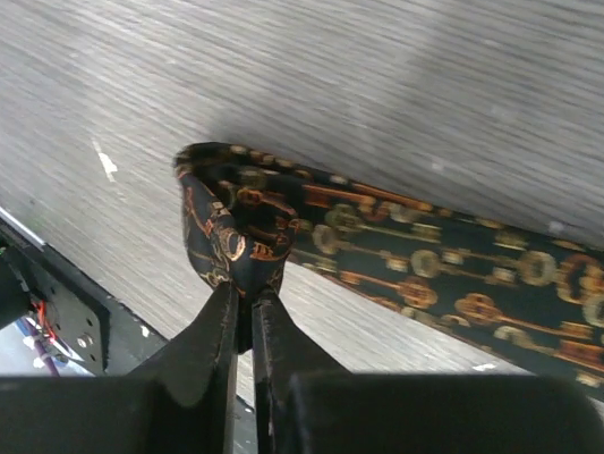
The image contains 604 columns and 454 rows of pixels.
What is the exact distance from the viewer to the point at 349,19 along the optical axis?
0.461ft

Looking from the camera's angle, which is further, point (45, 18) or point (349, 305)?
point (45, 18)

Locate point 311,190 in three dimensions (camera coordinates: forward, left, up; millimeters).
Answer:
(162, -3, 12)

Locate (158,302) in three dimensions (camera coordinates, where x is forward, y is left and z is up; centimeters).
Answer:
(27.2, 8.2, -4.3)

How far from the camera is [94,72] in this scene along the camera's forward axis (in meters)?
0.212

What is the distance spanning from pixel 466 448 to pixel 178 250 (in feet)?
0.712

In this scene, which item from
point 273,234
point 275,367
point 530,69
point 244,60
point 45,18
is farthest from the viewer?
point 45,18

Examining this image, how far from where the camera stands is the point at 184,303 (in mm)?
256

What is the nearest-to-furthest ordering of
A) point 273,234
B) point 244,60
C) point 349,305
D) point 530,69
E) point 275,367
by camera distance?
1. point 275,367
2. point 530,69
3. point 273,234
4. point 244,60
5. point 349,305

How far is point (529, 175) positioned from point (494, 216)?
0.050ft

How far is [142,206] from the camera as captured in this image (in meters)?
0.238

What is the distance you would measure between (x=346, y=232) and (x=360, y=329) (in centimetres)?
5.0

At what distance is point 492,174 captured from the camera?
13.9 centimetres

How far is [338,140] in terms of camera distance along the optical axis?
0.160 metres

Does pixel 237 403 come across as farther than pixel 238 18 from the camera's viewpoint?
No

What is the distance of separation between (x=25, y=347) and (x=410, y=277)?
1.376 ft

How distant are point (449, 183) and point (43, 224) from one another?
0.272 meters

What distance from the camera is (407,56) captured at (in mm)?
137

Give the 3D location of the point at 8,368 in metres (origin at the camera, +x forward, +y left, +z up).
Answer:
(0.494, 0.315, -0.152)

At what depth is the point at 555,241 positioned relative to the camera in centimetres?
13.4

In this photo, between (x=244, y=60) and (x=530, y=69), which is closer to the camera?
(x=530, y=69)

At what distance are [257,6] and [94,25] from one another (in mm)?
88

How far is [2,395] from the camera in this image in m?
0.031
